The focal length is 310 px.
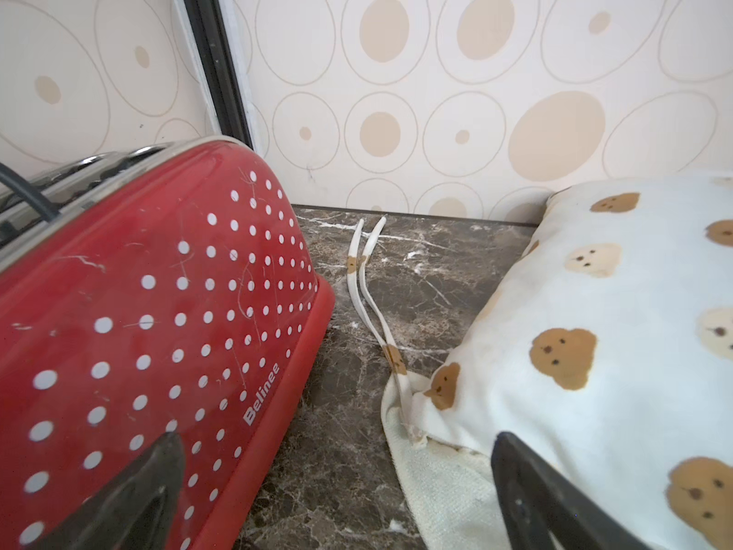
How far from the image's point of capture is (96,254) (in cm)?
11.5

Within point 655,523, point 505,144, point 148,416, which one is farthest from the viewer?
point 505,144

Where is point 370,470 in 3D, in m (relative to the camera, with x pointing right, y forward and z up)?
(0.002, 0.233, -0.137)

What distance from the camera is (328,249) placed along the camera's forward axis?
41.5cm

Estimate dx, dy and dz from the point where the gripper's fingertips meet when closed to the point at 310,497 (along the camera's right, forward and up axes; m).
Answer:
(-0.032, 0.125, -0.101)

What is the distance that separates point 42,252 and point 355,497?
0.745 ft

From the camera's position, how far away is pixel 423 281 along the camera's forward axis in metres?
0.372

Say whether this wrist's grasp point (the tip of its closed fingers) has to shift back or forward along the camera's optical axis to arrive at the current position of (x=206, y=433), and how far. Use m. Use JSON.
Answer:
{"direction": "forward", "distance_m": 0.072}

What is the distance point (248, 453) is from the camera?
0.199 metres

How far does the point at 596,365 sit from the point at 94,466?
26.0cm

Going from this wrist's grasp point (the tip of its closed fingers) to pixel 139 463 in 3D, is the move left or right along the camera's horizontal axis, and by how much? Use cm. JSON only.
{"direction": "left", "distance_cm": 5.0}

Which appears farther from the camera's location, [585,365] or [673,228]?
[673,228]

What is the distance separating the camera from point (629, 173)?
432 mm

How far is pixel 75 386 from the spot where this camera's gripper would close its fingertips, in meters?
0.104

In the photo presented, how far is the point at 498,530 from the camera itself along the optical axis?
0.199 m

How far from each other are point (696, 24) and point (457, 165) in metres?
0.246

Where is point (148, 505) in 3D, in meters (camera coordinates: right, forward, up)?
(-0.055, 0.073, -0.054)

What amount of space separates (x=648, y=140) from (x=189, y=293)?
52.8cm

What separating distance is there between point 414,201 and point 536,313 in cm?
30.0

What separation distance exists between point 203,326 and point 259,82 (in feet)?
1.282

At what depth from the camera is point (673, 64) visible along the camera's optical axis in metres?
0.360

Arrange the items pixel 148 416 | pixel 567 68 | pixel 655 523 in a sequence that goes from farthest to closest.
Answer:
pixel 567 68, pixel 655 523, pixel 148 416

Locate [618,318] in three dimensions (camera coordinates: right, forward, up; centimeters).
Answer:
(15.6, 20.7, -2.5)

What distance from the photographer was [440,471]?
0.730 ft

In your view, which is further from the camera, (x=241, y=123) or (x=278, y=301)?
(x=241, y=123)

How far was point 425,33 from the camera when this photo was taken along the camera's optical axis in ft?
1.209

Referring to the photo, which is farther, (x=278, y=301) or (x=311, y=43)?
(x=311, y=43)
